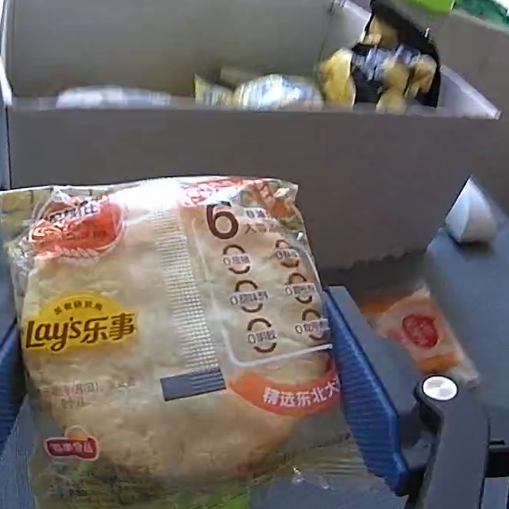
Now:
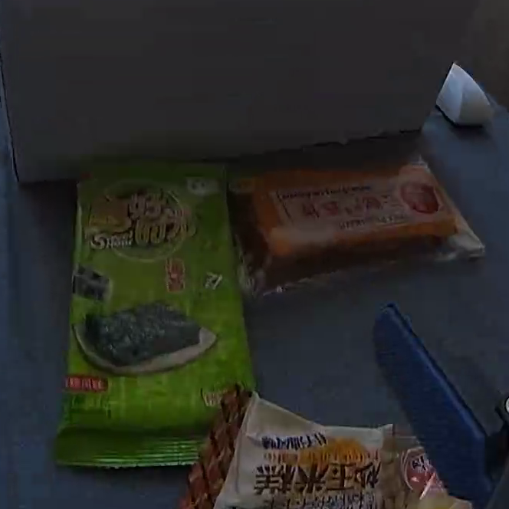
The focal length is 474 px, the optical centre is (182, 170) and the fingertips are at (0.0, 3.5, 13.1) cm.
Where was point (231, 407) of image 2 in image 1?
out of view
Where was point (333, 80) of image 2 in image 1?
[342, 215]
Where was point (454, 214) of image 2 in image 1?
[454, 345]
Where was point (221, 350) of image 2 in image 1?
[222, 495]
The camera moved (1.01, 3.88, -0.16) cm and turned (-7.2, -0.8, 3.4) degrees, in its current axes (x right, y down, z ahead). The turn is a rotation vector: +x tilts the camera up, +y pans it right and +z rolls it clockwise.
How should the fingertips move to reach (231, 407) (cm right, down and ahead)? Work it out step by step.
In image 1: out of view, so can't triangulate
Depth by eye ≈ 15.2 cm
Right of the camera ≈ 1.7 cm
Down from the camera ≈ 8.4 cm
Offset = (right, down, depth) - fingertips = (1.7, 8.4, 15.2) - (0.0, 3.5, 13.1) = (1.7, 4.9, 2.1) cm
Would closing now pinch that exact spot? no
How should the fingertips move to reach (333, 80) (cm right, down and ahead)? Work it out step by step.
In image 1: (342, 215)
Lens distortion: too large to triangulate
Depth by eye ≈ 25.5 cm
Right of the camera ≈ 8.5 cm
Down from the camera ≈ -5.1 cm
Offset = (right, down, depth) - fingertips = (8.5, -5.1, 25.5) - (0.0, 3.5, 13.1) = (8.5, -8.6, 12.4) cm
Would closing now pinch that exact spot? no
